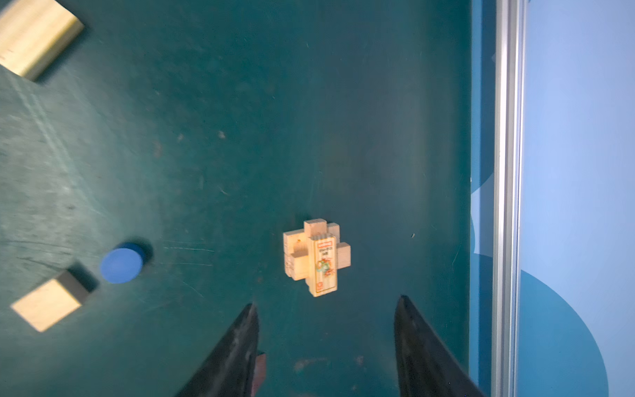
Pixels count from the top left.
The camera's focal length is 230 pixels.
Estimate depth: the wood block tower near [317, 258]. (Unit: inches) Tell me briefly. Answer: From the lens, the wood block tower near [317, 258] is about 10.3 in away.
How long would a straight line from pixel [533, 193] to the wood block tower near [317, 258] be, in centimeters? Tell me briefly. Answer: Pixel [533, 193] and the wood block tower near [317, 258] are 41.1 cm apart.
